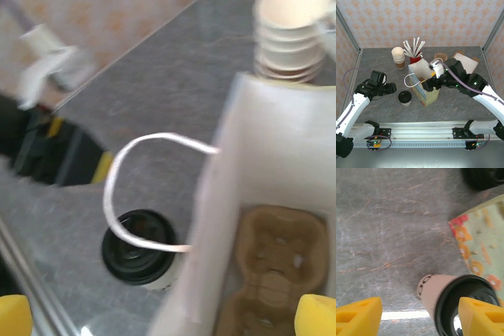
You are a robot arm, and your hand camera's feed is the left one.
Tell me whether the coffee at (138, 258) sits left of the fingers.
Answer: Yes
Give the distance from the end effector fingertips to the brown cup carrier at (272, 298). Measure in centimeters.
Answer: The brown cup carrier at (272, 298) is 30.5 cm away.
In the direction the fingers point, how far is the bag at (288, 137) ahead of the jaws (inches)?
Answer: The bag at (288, 137): 7.7 in.
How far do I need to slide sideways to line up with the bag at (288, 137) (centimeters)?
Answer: 10.8 cm right or so.
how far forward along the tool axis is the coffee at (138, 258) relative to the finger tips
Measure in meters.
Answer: Roughly 0.204 m ahead of the tips.
